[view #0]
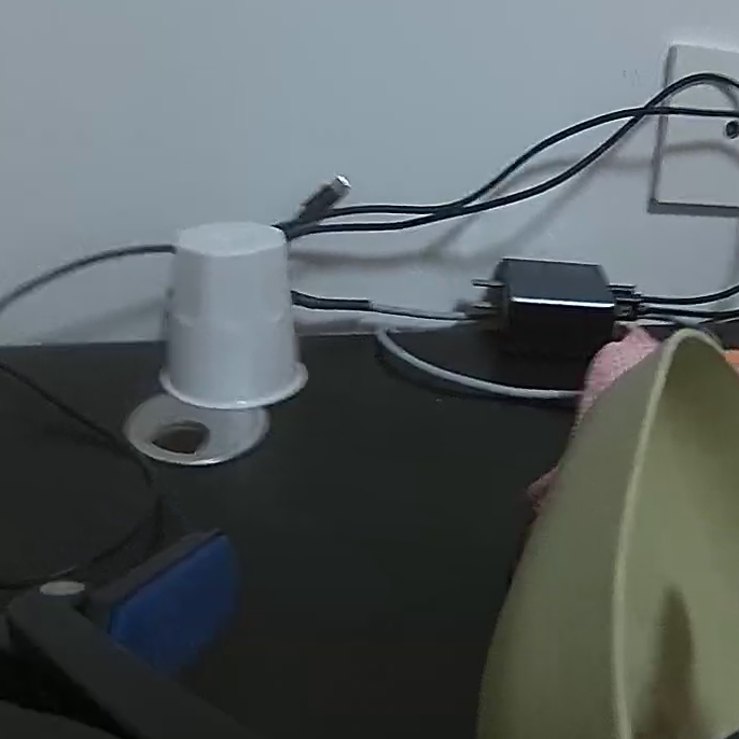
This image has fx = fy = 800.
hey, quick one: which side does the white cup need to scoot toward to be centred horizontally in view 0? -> right
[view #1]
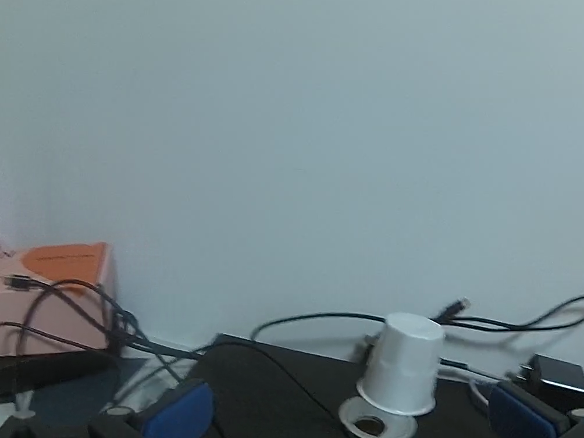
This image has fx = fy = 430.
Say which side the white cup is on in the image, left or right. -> right
